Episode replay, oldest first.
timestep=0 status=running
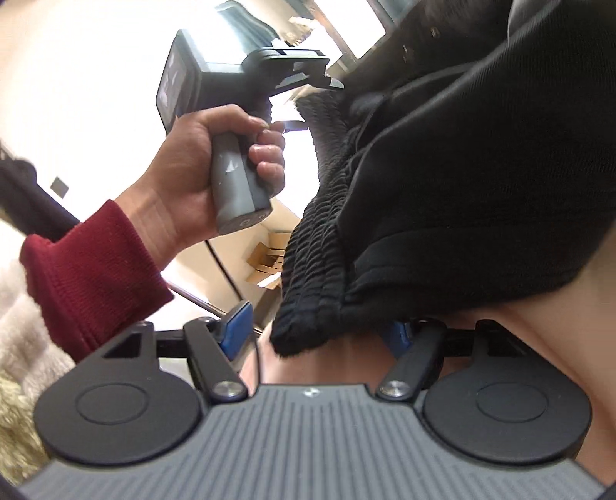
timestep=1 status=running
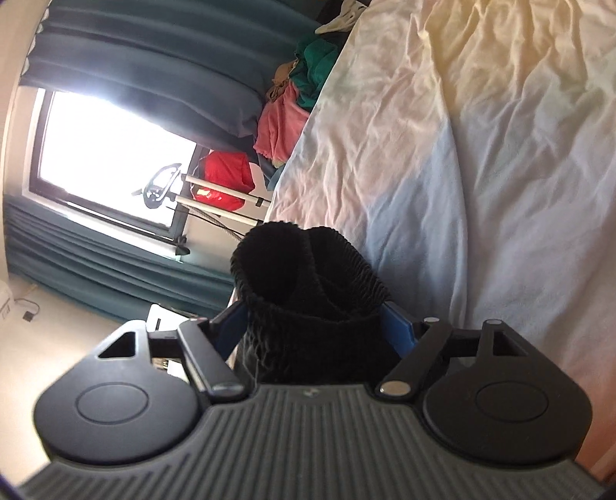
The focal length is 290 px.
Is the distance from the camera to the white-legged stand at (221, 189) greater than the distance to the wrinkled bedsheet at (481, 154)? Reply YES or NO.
YES
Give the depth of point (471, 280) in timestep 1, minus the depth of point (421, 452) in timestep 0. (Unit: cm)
15
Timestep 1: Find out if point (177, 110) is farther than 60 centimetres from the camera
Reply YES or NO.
YES
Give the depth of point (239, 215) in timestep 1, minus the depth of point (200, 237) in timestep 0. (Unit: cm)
101
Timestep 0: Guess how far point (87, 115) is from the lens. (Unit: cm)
102
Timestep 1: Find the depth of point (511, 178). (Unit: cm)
18
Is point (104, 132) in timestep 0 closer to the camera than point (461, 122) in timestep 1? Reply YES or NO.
NO
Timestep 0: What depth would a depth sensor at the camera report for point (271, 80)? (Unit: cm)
26
